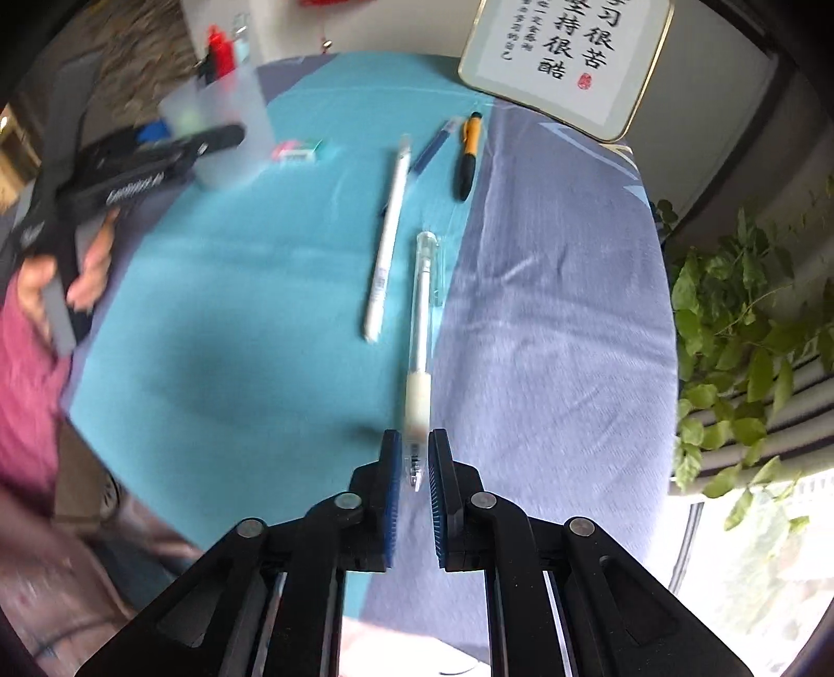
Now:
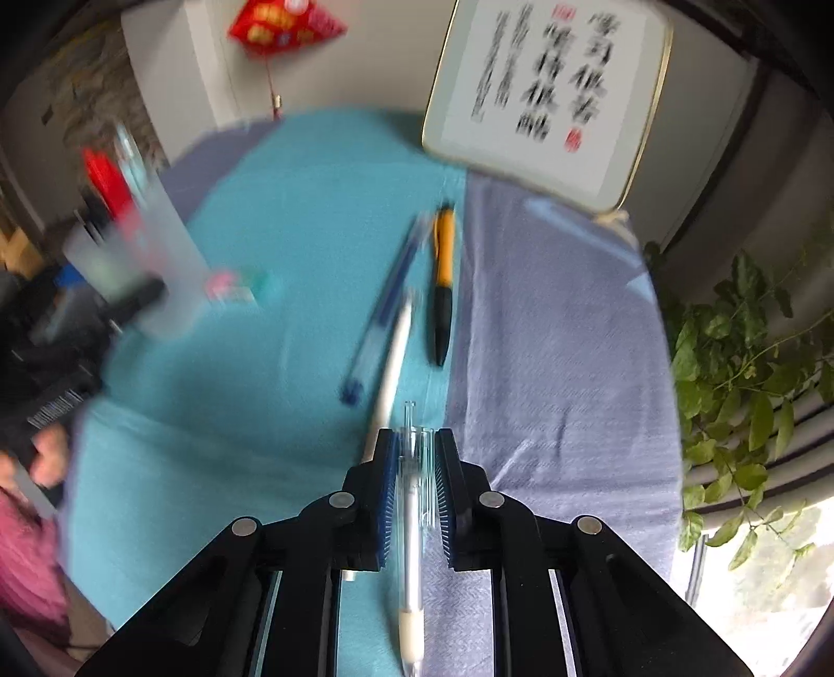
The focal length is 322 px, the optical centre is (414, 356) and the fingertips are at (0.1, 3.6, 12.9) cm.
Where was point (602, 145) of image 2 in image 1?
[608, 88]
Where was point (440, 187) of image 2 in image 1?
[471, 105]
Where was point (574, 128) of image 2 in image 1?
[585, 73]
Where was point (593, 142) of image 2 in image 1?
[600, 85]
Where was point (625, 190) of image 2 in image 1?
[626, 126]
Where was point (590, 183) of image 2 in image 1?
[597, 116]
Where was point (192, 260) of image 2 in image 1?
[264, 129]
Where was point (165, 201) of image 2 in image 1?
[254, 79]
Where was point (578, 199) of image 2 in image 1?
[587, 129]
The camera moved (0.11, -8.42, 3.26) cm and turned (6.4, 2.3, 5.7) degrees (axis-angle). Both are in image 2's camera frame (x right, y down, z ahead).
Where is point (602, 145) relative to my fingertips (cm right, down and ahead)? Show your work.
In image 1: (608, 88)
Lens distortion: too large to triangulate
Depth by eye ≈ 18.8 cm
Right of the camera ≈ 15.5 cm
Down from the camera ≈ -17.4 cm
From the fingertips = (right, down, depth) - fingertips = (15.5, -17.4, 18.8) - (0.1, 3.6, 12.9) = (15.4, -21.0, 5.9) cm
Is that point where the fingertips would close? no
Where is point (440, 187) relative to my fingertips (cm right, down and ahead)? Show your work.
In image 1: (471, 105)
Lens distortion: too large to triangulate
Depth by eye ≈ 23.8 cm
Right of the camera ≈ 2.1 cm
Down from the camera ≈ -13.9 cm
From the fingertips = (right, down, depth) - fingertips = (2.1, -13.9, 23.8) - (0.1, 3.6, 12.9) = (2.0, -17.5, 10.9) cm
Is that point where the fingertips would close? no
